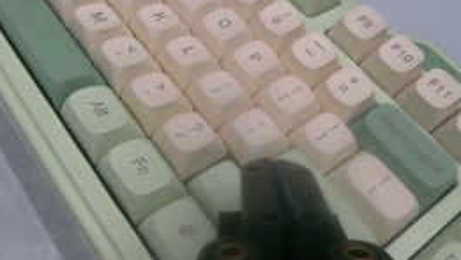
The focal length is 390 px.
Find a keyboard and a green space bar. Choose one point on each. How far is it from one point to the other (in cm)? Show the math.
Keyboard: pixel (170, 73), depth ≈ 13.2 cm
Green space bar: pixel (64, 71), depth ≈ 12.0 cm
Offset in the image plane ≈ 3.1 cm
Depth offset = 13.2 − 12.0 = 1.2 cm
Total distance = √(offset in the image plane² + depth offset²) = √(3.1² + 1.2²) = 3.3 cm
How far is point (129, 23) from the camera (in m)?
0.14
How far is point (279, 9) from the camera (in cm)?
14.5
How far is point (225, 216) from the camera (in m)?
0.09
